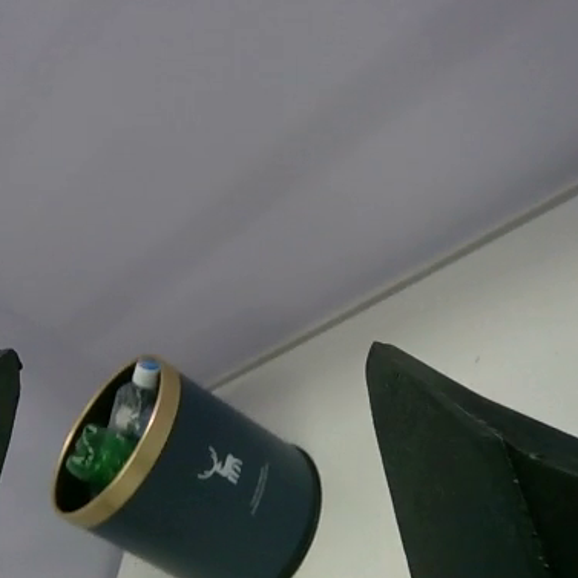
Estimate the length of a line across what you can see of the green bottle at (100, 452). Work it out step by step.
True size ≈ 6.4 cm
Edge pixels: (84, 481), (112, 432)
Size in the image = √((112 - 84)² + (481 - 432)²) = 56 px
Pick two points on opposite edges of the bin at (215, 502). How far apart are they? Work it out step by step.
True size ≈ 20.6 cm
Edge pixels: (144, 561), (239, 412)
Size in the image = √((239 - 144)² + (561 - 412)²) = 177 px
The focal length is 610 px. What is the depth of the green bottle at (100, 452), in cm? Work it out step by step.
Depth = focal length × true size / size in the image = 610 × 6.4 / 56 = 69.7 cm
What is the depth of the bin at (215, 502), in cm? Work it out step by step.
Depth = focal length × true size / size in the image = 610 × 20.6 / 177 = 71.0 cm
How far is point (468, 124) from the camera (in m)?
0.744
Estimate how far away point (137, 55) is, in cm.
77.1
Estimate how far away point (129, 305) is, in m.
1.113
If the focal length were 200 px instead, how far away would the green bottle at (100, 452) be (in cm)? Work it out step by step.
Depth = focal length × true size / size in the image = 200 × 6.4 / 56 = 22.9 cm
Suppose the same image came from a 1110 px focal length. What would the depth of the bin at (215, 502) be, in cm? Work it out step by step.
Depth = focal length × true size / size in the image = 1110 × 20.6 / 177 = 129.2 cm
